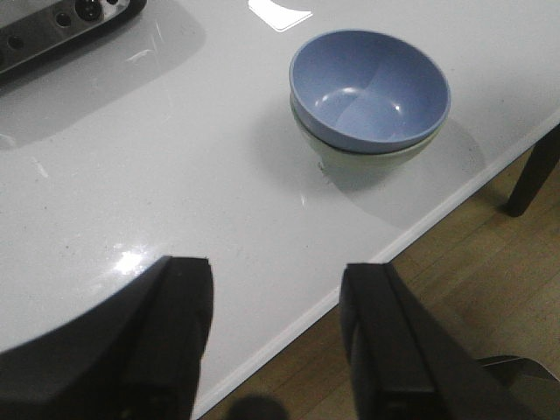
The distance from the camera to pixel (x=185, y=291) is 100 millimetres.
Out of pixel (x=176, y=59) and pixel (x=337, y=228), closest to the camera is pixel (x=337, y=228).
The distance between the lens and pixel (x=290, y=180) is 398 millimetres.
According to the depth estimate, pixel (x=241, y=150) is 422 millimetres from the camera.
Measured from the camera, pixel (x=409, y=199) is 377 millimetres away.
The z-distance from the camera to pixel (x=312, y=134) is 348 millimetres.
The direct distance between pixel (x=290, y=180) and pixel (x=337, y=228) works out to 65 millimetres.
